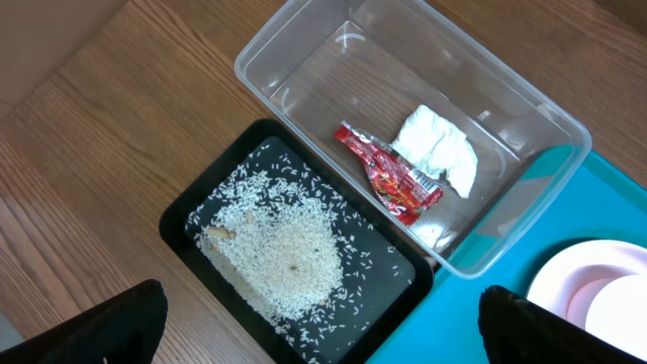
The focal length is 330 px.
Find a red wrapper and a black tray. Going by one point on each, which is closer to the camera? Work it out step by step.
Red wrapper: pixel (407, 191), depth ≈ 36.3 cm
Black tray: pixel (266, 135), depth ≈ 41.9 cm
Compare the depths: 36.3 < 41.9
Closer: red wrapper
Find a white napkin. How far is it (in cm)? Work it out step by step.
Position in the image: (430, 143)
Edge pixels: (403, 125), (476, 172)
Apparent size = √((476 − 403)² + (172 − 125)²) = 87 px
Actual size ≈ 9.9 cm
Depth = focal length × actual size ÷ apparent size = 330 × 9.9 ÷ 87 = 37.6 cm
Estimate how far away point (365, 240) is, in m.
0.394
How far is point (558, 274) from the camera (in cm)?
36.4
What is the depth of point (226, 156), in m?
0.402
